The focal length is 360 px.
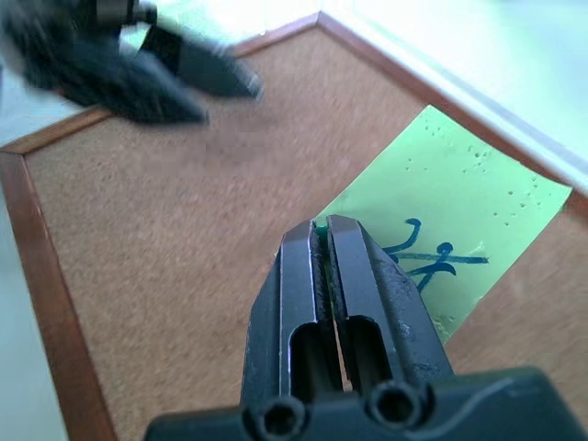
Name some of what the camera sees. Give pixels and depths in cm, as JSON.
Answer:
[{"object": "note", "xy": [449, 230], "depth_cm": 10.5}]

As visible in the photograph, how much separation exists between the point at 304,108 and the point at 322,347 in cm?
24.2

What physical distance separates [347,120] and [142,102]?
0.152 meters

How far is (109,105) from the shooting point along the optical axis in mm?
181

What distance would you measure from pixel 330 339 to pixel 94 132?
0.268 meters

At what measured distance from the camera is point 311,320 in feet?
0.213

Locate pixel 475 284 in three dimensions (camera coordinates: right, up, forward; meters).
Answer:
(0.054, -0.018, 0.104)

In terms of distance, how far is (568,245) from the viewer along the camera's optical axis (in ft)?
0.703

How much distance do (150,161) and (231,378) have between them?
0.156 metres

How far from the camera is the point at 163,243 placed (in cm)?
21.5

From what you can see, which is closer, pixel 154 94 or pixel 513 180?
pixel 513 180

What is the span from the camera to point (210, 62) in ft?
0.735

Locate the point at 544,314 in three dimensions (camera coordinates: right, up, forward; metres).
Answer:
(0.137, -0.050, 0.192)

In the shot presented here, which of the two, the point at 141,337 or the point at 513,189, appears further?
the point at 141,337

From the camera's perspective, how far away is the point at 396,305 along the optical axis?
0.065 metres

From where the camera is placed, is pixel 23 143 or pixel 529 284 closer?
pixel 529 284

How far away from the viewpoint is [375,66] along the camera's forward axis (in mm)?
308

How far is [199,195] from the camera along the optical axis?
234 mm
